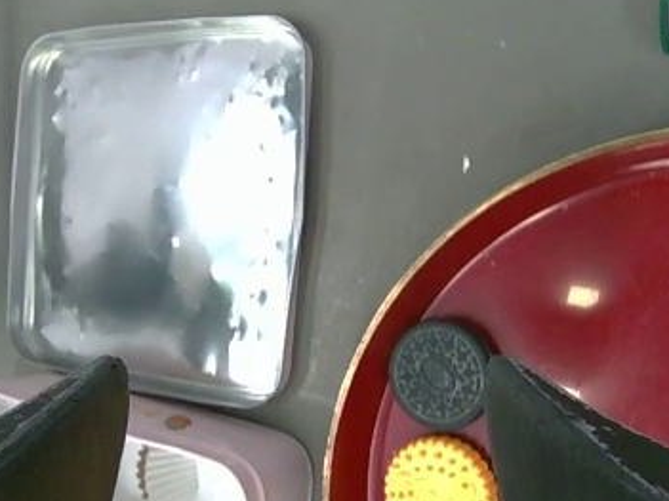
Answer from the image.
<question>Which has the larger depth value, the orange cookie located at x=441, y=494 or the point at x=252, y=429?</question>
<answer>the point at x=252, y=429</answer>
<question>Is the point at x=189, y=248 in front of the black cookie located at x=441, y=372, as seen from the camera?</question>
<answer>no</answer>
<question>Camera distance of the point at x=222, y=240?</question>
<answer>37.2 cm</answer>
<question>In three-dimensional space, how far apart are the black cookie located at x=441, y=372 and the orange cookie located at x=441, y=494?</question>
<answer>5.1 cm</answer>
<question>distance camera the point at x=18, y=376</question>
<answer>43.7 cm</answer>
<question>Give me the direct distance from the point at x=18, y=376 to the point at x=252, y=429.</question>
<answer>17.1 cm</answer>
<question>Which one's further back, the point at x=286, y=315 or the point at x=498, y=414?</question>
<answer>the point at x=286, y=315</answer>
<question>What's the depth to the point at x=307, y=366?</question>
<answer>35.0 cm</answer>
